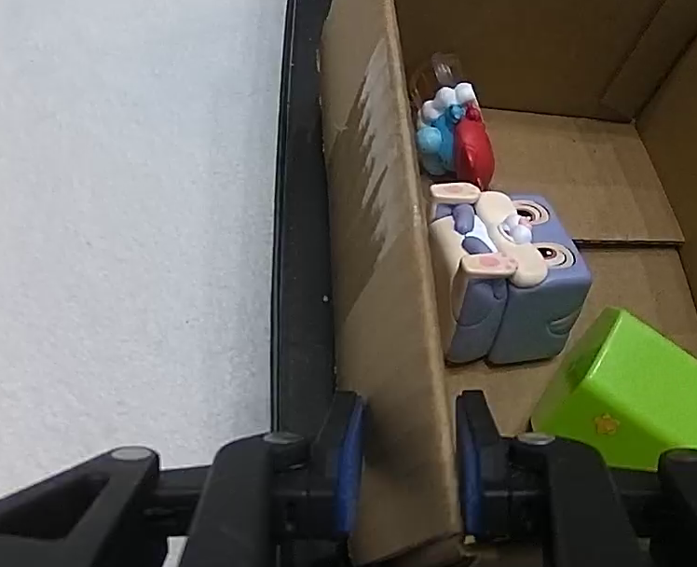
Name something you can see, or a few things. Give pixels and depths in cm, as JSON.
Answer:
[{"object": "cardboard box", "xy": [383, 273], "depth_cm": 16.0}]

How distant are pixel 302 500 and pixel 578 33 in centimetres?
22.5

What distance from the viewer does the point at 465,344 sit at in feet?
0.692

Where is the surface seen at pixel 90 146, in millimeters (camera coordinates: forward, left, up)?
(253, 100, 51)

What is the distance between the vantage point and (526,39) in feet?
0.842

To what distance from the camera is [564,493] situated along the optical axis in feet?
0.266

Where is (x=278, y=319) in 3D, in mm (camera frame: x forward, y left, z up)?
(201, 20, -10)

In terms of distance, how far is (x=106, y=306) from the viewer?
22.3 cm

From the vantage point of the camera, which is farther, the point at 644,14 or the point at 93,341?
the point at 644,14

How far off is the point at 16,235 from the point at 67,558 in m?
0.191

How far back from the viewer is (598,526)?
72mm

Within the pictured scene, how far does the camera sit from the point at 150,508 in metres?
0.089

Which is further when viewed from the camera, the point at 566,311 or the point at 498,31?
the point at 498,31

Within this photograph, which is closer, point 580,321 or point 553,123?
point 580,321

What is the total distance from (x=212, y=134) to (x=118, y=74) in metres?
0.053

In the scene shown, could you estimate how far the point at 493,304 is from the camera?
20.1 centimetres

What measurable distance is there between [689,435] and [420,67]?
16.8cm

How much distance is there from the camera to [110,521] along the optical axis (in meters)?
0.075
